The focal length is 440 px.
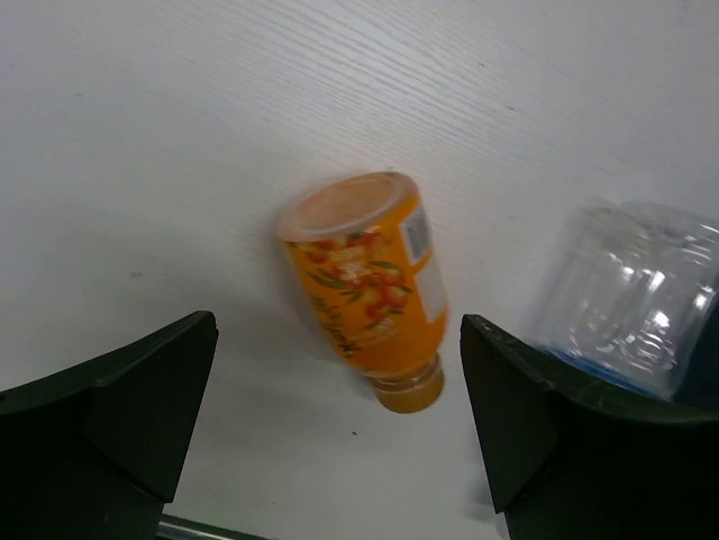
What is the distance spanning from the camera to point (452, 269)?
0.833 ft

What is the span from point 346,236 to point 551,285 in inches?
6.29

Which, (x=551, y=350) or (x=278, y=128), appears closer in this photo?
(x=278, y=128)

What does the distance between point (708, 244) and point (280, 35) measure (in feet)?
0.939

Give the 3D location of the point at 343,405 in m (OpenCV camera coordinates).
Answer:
(-0.005, 0.078, 0.263)

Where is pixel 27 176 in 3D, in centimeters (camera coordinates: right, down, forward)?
(-15.5, -4.7, 20.9)

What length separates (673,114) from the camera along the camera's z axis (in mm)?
253

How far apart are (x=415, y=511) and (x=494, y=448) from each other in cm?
20.9

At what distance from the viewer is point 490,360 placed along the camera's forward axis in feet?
0.380

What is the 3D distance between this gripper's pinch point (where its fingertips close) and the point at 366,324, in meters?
0.033

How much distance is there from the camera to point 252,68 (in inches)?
8.42

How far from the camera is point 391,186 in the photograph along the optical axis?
0.668ft

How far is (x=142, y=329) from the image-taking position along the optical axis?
234 millimetres

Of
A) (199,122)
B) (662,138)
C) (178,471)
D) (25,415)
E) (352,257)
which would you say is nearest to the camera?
(25,415)

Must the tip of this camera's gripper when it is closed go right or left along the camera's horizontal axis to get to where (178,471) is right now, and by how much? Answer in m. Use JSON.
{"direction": "left", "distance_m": 0.043}

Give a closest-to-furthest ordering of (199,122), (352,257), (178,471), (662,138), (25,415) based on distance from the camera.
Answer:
1. (25,415)
2. (178,471)
3. (352,257)
4. (199,122)
5. (662,138)

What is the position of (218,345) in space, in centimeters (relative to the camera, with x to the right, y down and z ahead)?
(-7.3, 3.9, 24.2)

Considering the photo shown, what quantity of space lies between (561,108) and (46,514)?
272mm

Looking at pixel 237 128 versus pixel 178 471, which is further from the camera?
pixel 237 128

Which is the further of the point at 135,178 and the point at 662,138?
the point at 662,138

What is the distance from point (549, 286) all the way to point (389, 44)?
0.543 feet

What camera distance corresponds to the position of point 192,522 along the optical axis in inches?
10.45

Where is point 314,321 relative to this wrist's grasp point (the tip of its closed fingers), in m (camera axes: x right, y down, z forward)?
(-0.015, 0.010, 0.099)

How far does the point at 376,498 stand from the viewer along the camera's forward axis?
282 mm

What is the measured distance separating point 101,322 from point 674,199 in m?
0.338

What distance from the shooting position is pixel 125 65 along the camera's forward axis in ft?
0.673

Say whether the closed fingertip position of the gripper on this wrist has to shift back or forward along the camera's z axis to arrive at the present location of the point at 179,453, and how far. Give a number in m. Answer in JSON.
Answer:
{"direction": "back", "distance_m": 0.028}
